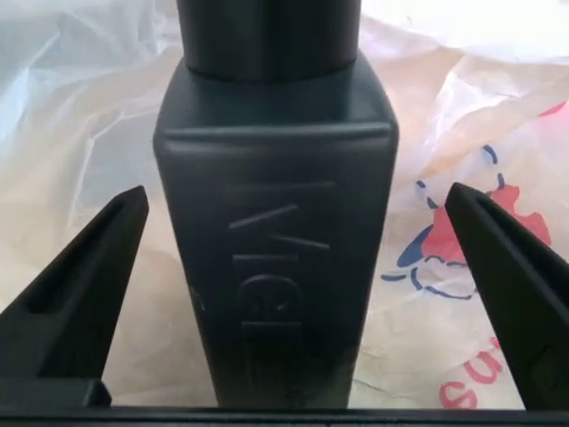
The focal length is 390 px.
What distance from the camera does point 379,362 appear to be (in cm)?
12.3

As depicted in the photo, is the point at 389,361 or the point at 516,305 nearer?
the point at 516,305

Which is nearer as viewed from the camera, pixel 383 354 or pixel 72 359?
pixel 72 359

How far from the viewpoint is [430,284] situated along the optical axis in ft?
0.47

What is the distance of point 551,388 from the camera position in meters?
0.08

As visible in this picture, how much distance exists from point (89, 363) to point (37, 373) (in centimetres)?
1.9

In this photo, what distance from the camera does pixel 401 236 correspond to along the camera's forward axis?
0.526 feet

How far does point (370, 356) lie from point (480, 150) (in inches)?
4.01

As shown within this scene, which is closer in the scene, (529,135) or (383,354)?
(383,354)

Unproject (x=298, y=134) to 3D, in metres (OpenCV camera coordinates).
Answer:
(0.002, -0.011, 0.055)

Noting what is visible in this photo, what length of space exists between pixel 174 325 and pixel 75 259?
41mm

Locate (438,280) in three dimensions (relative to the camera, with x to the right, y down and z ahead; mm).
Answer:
(57, 25, 146)

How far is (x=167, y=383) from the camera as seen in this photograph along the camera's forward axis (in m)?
0.11

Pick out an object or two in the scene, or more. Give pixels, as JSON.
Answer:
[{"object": "black bottle", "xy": [275, 237]}]

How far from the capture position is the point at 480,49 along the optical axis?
0.492 ft

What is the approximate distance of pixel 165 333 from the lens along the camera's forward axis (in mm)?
115

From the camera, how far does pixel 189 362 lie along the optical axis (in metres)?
0.12

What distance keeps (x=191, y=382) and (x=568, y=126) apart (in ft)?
0.55
